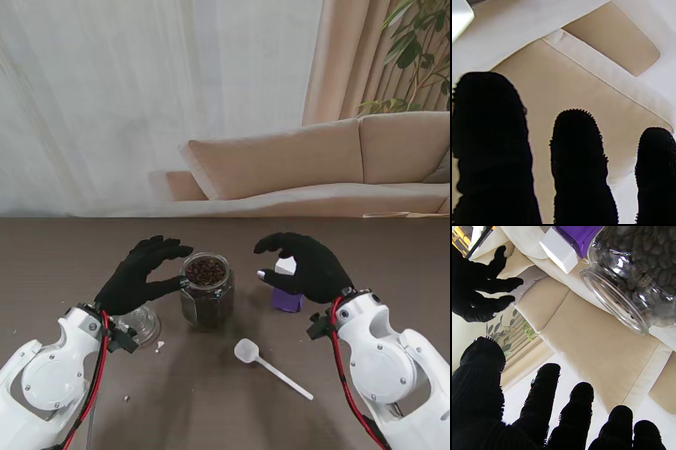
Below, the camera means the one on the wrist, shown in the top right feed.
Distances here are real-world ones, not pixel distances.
pixel (563, 29) to pixel (514, 109) straight line ... 16 inches.
farther from viewpoint pixel (520, 6) vs pixel (514, 109) ... Pixel (520, 6).
pixel (632, 113) observed depth ... 18 inches.
pixel (492, 111) distance to camera ... 4 inches.
pixel (582, 16) distance from viewpoint ... 20 inches.
straight-line distance pixel (520, 6) to pixel (632, 113) ... 8 inches.
